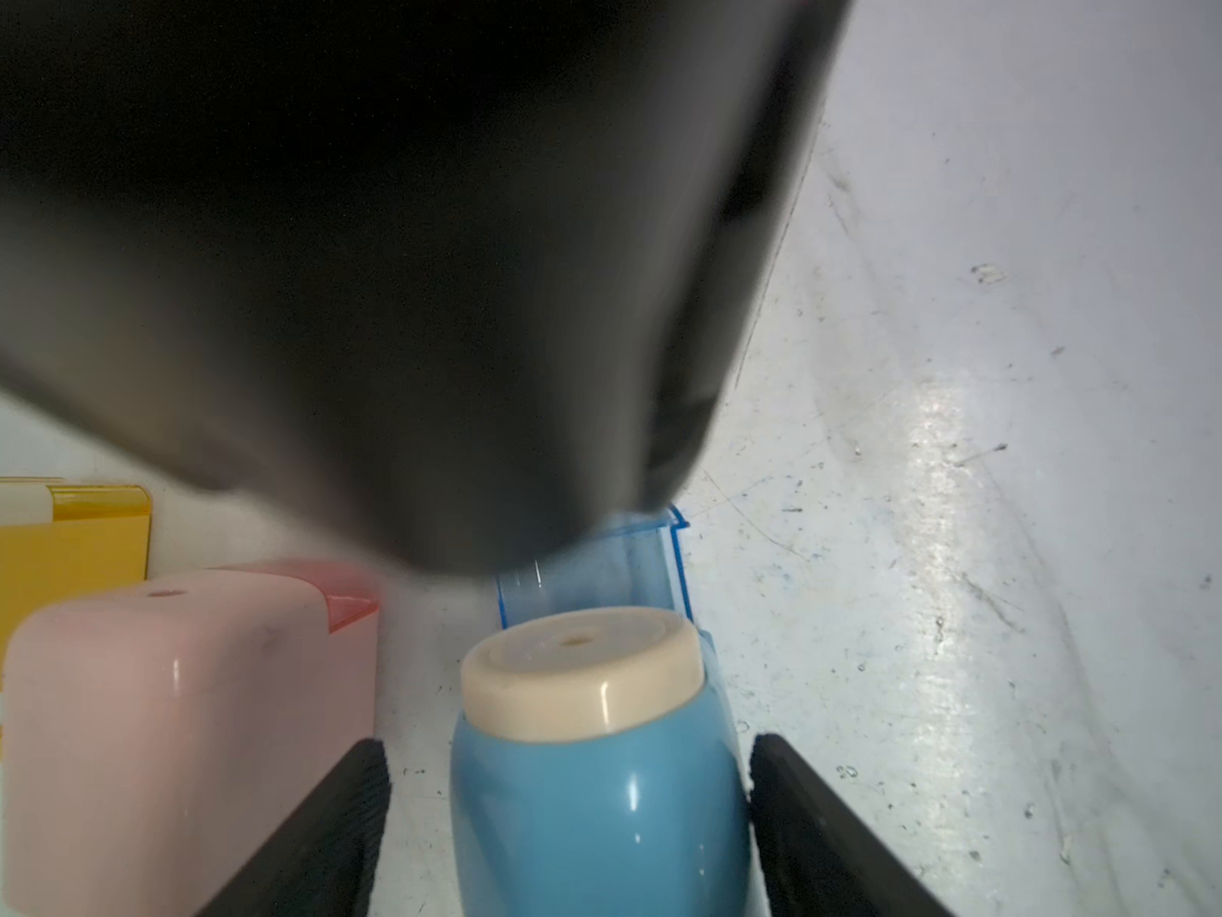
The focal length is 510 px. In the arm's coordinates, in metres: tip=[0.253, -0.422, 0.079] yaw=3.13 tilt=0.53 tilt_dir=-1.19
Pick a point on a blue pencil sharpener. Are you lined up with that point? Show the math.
Blue pencil sharpener: pixel (596, 795)
Where the gripper would land: (581, 639)
Offset right in the picture ~ 0.014 m
Offset up in the picture ~ 0.008 m (measured in the arm's xy plane; from this camera angle, the point appears below the landing spot)
Picture right, in the arm's axes = (cos(yaw), sin(yaw)) = (cos(3.13), sin(3.13)) = (-1.000, 0.012)
Picture up, in the arm's axes = (-sin(yaw), cos(yaw)) = (-0.012, -1.000)
Move = offset right * picture right + offset up * picture up = 0.014 * (-1.000, 0.012) + 0.008 * (-0.012, -1.000) = (-0.014, -0.008) m
New position = tip + move = (0.253, -0.422) + (-0.014, -0.008) = (0.239, -0.430) m
Distance to move = sqrt((-0.014)**2 + (-0.008)**2) = 0.016 m
Lined up (within 0.02 m)? 0.016 < 0.02, so yes
